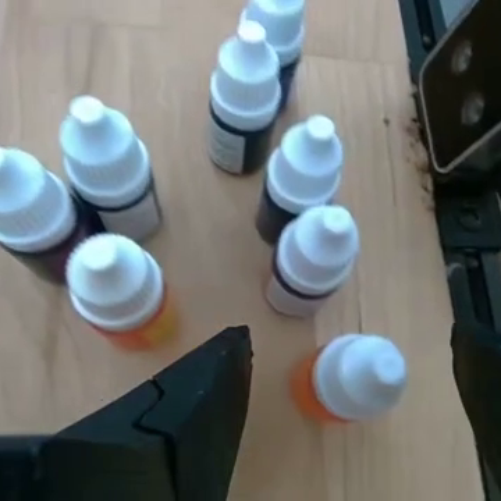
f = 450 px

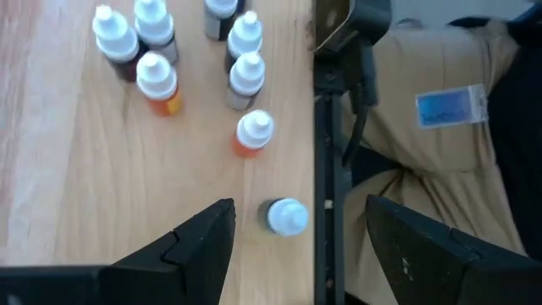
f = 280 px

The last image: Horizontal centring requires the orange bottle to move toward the right.
